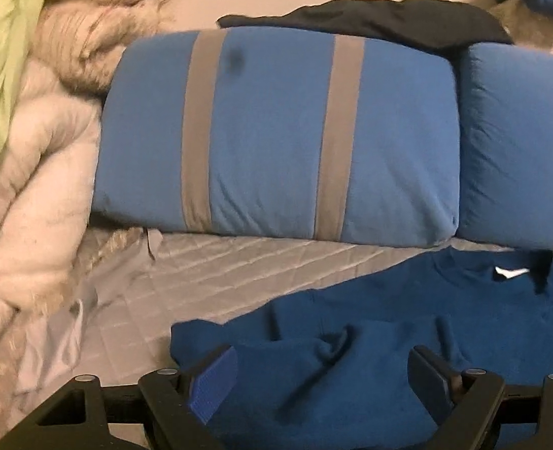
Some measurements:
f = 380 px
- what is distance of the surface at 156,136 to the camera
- Roughly 0.538 metres.
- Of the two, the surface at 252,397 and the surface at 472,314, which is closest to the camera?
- The surface at 252,397.
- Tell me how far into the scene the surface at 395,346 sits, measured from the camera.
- Roughly 0.296 metres.
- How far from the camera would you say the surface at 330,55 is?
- Roughly 0.508 metres.
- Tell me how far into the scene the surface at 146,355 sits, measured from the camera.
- Roughly 0.364 metres.
